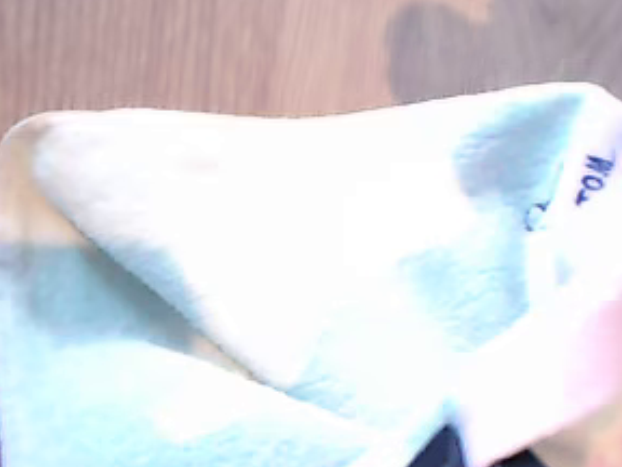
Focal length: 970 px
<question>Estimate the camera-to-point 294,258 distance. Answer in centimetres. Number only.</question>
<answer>24.4</answer>
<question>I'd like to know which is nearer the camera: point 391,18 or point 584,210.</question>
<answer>point 584,210</answer>
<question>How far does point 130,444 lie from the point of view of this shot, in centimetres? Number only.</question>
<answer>22.2</answer>
